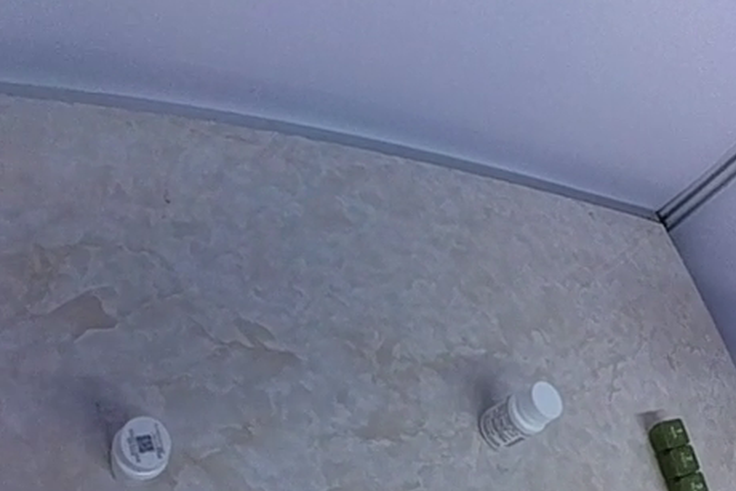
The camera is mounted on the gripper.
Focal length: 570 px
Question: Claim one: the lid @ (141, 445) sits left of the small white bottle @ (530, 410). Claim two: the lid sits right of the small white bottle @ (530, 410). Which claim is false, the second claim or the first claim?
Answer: the second claim

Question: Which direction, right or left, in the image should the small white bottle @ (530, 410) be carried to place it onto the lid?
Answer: left

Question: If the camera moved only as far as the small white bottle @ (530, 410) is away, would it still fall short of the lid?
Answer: no

